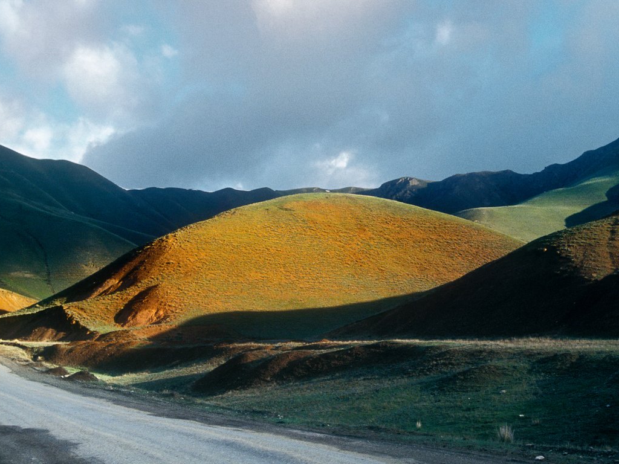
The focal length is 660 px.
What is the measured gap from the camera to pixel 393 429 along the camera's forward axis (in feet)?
56.8

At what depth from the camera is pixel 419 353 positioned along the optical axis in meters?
30.7

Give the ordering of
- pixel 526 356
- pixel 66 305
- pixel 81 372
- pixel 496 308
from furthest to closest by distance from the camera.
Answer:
pixel 66 305 → pixel 496 308 → pixel 81 372 → pixel 526 356

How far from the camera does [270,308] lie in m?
74.8

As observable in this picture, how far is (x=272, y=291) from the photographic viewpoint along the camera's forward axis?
7911cm

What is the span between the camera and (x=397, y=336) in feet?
176

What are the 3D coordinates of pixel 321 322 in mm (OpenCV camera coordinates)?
(1412, 9835, 70969)

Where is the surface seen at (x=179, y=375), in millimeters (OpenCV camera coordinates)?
(-7961, 8898, 41373)

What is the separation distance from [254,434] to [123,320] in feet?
201

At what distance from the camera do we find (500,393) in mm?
21532

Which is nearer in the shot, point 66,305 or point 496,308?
point 496,308

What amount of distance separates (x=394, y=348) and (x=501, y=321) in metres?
19.2

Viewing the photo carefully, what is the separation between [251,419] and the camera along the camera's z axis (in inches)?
774

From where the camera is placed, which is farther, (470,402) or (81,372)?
(81,372)

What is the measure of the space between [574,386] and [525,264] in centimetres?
3751

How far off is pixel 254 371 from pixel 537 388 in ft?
52.2

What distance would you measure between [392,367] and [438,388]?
20.0 ft

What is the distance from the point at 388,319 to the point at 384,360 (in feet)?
98.4

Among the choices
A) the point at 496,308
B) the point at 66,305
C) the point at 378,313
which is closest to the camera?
the point at 496,308

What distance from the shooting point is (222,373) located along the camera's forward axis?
34685 millimetres

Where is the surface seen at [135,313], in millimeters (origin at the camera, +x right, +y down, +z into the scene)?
(-18693, 8888, 72741)

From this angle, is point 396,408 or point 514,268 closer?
point 396,408

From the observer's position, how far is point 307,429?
16.6m
